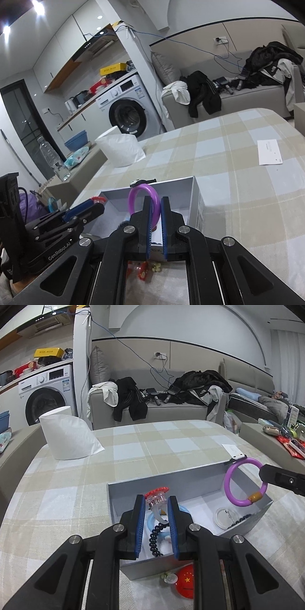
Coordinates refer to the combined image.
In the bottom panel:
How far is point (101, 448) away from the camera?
1.186 ft

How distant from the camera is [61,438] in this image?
0.970 feet

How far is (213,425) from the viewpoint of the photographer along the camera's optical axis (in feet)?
1.75

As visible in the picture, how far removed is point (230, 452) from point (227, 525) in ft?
0.78

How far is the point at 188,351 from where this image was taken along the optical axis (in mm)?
1592

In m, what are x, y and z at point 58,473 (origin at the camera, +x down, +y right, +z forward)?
(0.033, -0.209, 0.272)

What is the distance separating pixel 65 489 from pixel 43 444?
38.5cm

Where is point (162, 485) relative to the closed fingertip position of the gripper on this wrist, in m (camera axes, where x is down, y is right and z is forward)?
(-0.006, 0.010, 0.054)

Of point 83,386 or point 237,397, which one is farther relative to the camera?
point 237,397

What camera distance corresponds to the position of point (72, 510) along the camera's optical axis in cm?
19.4

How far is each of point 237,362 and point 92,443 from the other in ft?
8.96

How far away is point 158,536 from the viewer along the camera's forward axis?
0.16 meters

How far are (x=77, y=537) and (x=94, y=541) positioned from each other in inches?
0.40

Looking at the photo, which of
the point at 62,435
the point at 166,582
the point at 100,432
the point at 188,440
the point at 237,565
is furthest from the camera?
the point at 100,432

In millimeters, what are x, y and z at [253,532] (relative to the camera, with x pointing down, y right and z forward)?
(108, 149, 153)

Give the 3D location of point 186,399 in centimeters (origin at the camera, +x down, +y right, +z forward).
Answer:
(-59.8, 34.3, 135.9)

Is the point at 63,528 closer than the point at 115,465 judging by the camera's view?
Yes

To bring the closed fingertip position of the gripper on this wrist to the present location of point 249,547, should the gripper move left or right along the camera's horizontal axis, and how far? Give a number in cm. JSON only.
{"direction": "right", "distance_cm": 4.8}

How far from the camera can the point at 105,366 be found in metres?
1.17

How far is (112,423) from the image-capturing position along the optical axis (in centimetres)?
114.1

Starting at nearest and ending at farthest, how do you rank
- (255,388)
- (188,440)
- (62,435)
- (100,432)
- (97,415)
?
(62,435) < (188,440) < (100,432) < (97,415) < (255,388)

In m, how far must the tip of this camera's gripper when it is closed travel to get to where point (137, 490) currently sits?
0.05

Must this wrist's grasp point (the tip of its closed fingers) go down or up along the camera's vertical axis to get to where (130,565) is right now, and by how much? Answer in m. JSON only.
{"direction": "down", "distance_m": 0.035}

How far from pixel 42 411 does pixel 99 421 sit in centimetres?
65.3

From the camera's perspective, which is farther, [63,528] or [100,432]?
[100,432]

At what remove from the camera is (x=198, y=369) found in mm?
1750

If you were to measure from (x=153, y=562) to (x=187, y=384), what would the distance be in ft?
5.10
